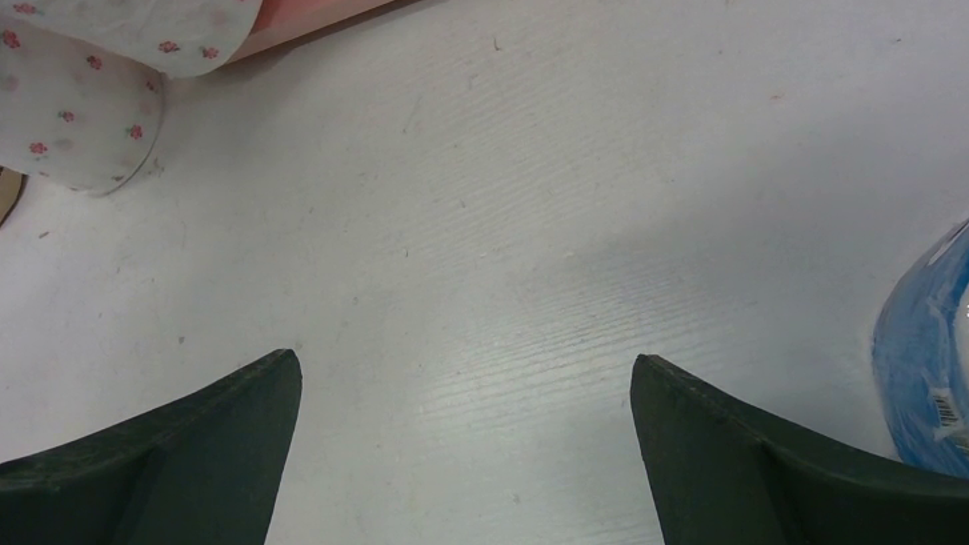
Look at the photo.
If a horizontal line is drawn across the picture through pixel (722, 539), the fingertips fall above it.
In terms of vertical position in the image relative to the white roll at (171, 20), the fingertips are further down.
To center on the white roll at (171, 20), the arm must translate left.
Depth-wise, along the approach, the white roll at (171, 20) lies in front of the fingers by 22.8 centimetres.
